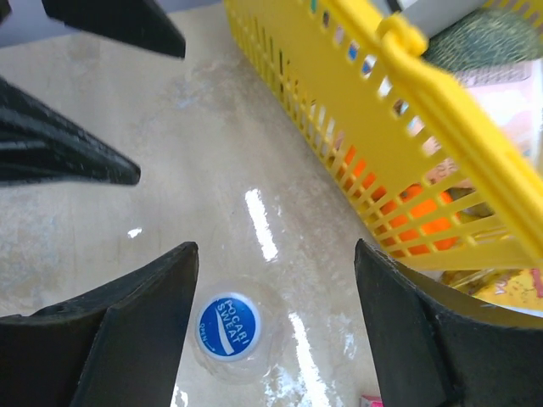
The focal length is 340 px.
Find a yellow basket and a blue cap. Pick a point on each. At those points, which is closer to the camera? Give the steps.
Yellow basket: at (299, 42), depth ≈ 27.5 cm
Blue cap: at (229, 322), depth ≈ 14.4 cm
Depths: 14.4 < 27.5
Closer: blue cap
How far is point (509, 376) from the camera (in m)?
0.05
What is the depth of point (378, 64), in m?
0.18
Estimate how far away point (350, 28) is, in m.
0.18
